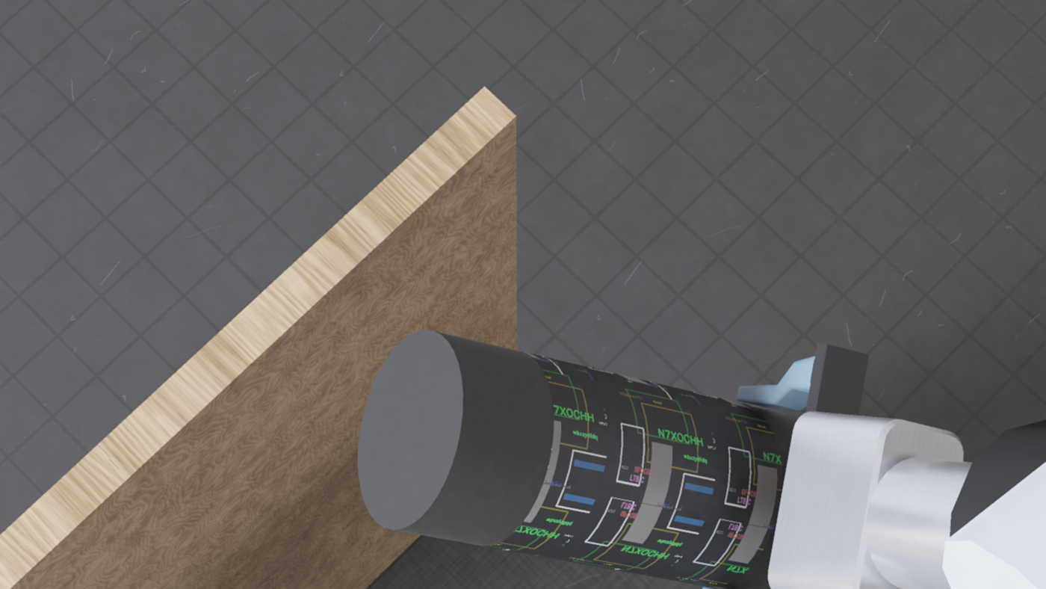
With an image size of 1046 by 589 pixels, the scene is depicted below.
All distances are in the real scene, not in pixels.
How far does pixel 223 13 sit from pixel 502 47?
0.284m

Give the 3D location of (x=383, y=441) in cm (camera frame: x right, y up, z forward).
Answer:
(-5.3, -5.6, 86.5)

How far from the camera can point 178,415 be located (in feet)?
3.177

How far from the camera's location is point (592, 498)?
33.53 inches

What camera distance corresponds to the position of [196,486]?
1.051 metres

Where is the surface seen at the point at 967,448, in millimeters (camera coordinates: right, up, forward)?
(423, -146, 2160)

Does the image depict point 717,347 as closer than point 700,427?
No

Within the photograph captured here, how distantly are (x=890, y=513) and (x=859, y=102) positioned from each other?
1498 millimetres

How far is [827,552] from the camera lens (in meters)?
0.834

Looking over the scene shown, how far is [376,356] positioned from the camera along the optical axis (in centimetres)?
112.8

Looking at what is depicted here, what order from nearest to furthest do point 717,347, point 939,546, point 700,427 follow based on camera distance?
point 939,546, point 700,427, point 717,347

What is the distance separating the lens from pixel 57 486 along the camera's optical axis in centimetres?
95.9

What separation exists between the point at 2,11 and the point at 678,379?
2.551ft

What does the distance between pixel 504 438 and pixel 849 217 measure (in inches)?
56.84

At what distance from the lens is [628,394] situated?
87.4 cm

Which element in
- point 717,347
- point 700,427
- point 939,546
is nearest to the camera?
point 939,546

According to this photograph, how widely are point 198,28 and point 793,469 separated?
1527 millimetres

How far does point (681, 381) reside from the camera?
7.148 feet

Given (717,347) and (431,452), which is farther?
(717,347)

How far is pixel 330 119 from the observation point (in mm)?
2258

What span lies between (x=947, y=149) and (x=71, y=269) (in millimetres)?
870

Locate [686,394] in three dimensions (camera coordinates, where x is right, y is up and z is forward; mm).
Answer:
(65, -40, 902)

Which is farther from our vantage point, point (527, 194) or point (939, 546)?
point (527, 194)
